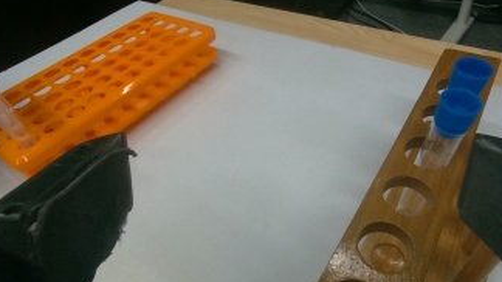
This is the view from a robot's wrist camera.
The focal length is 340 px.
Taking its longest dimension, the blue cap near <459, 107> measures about 0.022 m.
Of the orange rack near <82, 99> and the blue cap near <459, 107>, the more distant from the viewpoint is the orange rack.
